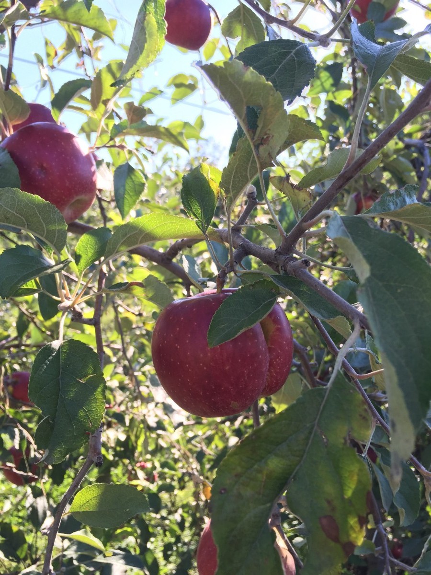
The real width of the green leaf at 66,396 is roughly 4.6 centimeters.
The estimated length of the green leaf at 66,396 is 7.5 centimeters.
The distance between the lens and the green leaf at 66,396 is 41.6 centimeters.
